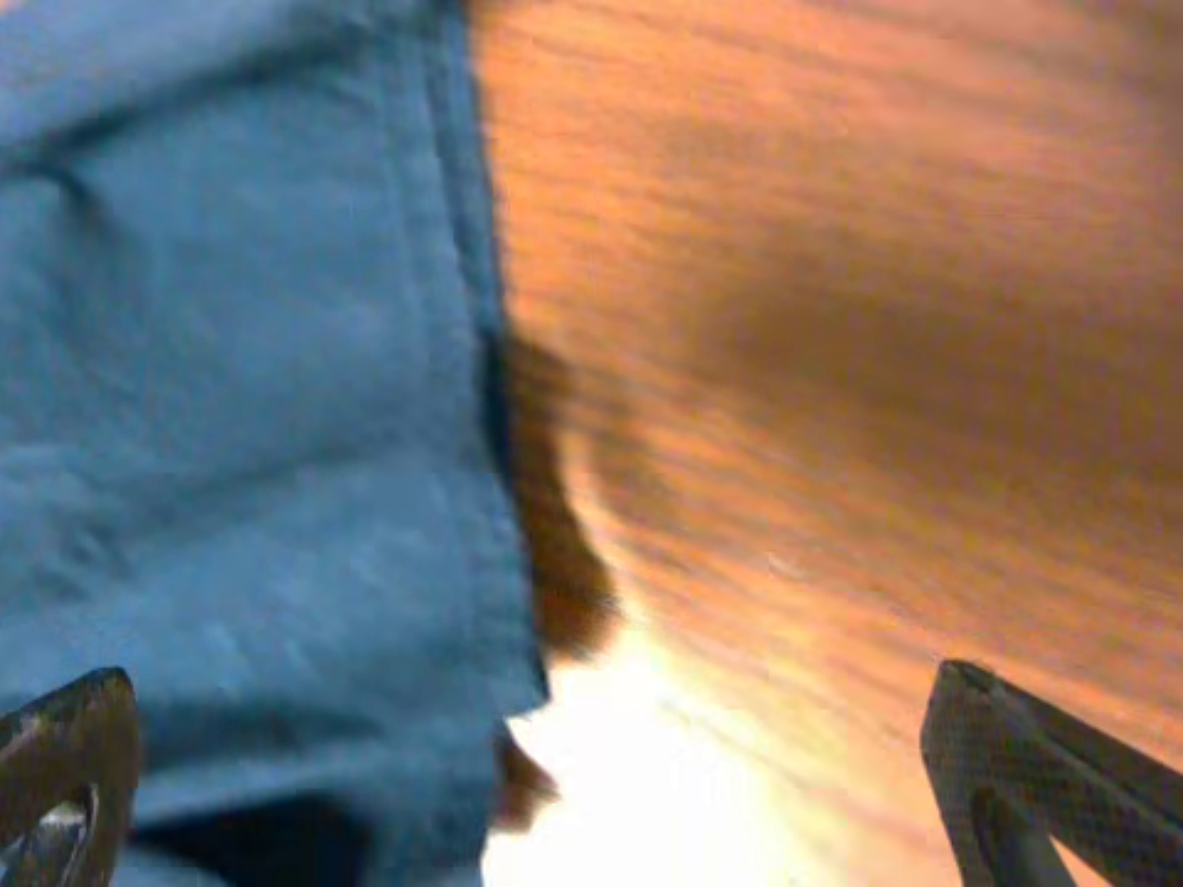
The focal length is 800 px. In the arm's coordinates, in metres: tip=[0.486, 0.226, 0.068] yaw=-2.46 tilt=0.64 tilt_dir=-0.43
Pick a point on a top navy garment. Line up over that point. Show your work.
Top navy garment: pixel (124, 321)
Going straight down, the gripper lands at: (638, 658)
Gap right in the image: about -0.135 m
Gap up in the image: about 0.081 m
Image right, in the arm's axes = (cos(yaw), sin(yaw)) = (cos(-2.46), sin(-2.46)) = (-0.777, -0.630)
Image up, in the arm's axes = (-sin(yaw), cos(yaw)) = (0.630, -0.777)
Move = gap right * image right + gap up * image up = -0.135 * (-0.777, -0.630) + 0.081 * (0.630, -0.777) = (0.156, 0.022) m
Target = tip + move = (0.486, 0.226) + (0.156, 0.022) = (0.642, 0.248) m
Length of the move = sqrt(0.156^2 + 0.022^2) = 0.158 m
Lined up before the move (within 0.02 m)? 0.158 >= 0.02, so no
